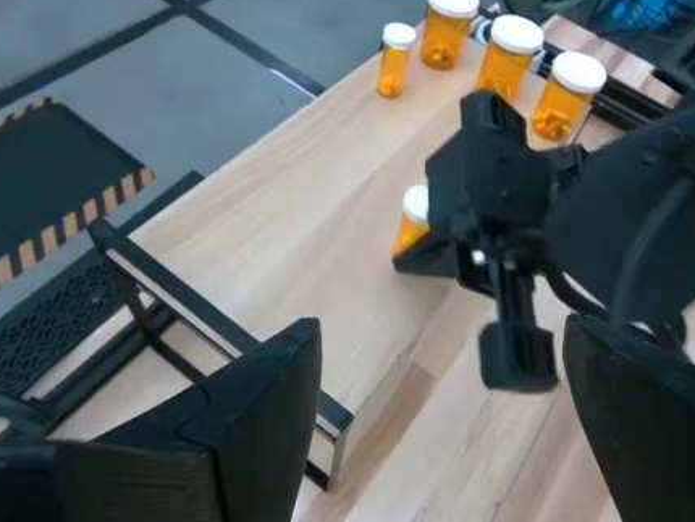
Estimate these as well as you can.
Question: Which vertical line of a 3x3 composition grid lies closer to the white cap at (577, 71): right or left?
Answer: right

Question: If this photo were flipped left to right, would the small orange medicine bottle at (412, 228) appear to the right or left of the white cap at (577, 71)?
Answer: right

